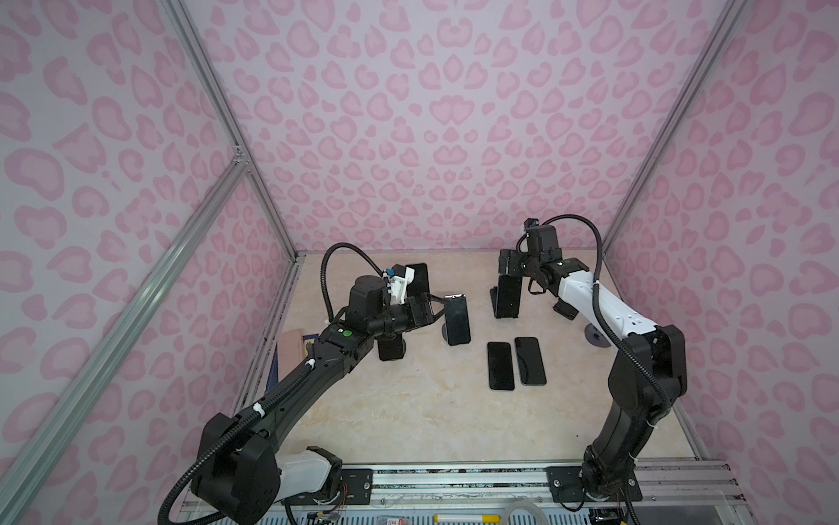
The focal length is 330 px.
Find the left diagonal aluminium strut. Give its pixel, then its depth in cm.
(243, 162), 91.3 cm
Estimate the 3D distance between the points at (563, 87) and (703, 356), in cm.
78.8
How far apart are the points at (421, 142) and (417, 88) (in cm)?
14.4
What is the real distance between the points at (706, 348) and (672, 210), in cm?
38.9
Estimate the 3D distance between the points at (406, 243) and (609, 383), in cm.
85.9
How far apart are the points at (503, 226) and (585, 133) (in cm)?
38.4
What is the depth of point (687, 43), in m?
0.772
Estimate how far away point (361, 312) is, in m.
0.603
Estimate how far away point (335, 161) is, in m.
0.985
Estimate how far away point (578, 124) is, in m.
0.918
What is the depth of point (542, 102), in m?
0.879
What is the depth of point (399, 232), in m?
1.193
